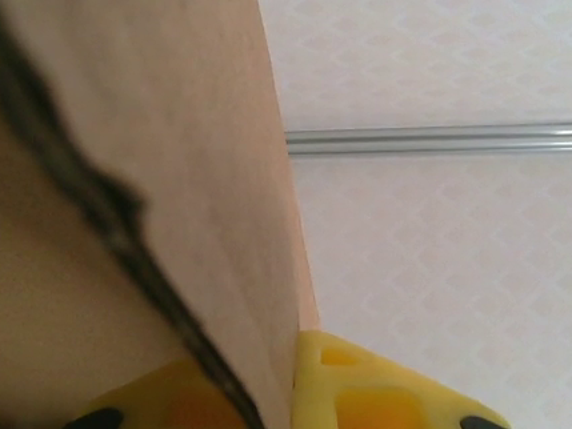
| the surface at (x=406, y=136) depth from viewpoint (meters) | 0.792 |
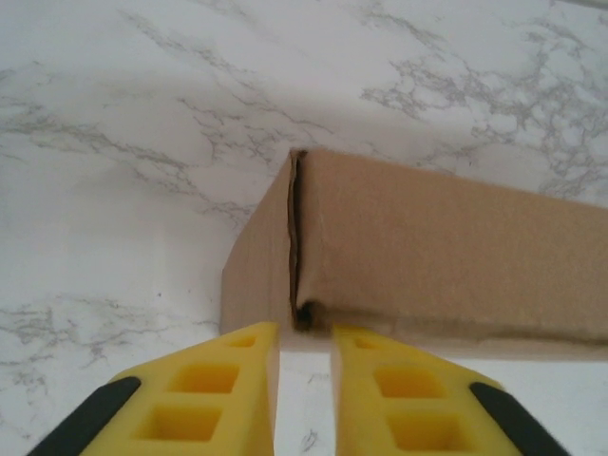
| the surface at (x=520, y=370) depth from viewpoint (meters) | 0.296 |
